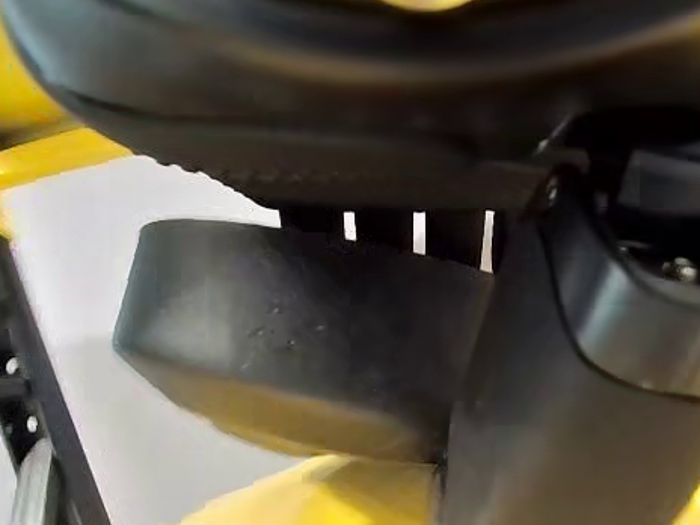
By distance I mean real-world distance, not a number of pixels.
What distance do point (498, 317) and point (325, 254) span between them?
0.139 ft

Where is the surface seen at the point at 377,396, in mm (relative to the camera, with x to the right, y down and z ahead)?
(6, 27, 90)

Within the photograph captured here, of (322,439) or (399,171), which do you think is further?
(322,439)

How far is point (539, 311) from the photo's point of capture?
0.060 m

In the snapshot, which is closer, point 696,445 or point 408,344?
point 696,445

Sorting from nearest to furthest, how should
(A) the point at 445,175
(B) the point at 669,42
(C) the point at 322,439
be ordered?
(B) the point at 669,42 → (A) the point at 445,175 → (C) the point at 322,439

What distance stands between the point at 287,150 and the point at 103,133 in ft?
0.092

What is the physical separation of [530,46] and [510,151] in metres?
0.015

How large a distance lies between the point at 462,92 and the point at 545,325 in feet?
0.105

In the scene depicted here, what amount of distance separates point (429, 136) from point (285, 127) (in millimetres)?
19

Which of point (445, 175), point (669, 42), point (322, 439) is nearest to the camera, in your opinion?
point (669, 42)

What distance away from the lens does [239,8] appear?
5.3 cm

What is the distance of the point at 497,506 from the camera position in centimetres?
7.3

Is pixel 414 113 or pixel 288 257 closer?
pixel 414 113

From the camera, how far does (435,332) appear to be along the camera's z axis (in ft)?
0.306

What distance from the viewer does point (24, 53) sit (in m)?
0.069

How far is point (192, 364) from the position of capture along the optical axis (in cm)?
9.3

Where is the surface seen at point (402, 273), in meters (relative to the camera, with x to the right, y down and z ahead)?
(0.011, 0.002, 0.096)

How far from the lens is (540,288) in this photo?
0.060 meters

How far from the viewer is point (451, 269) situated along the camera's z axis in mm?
95

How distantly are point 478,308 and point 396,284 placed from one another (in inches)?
0.72

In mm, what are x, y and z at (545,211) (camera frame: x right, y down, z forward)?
(27, -7, 61)

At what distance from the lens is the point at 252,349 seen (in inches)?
3.66
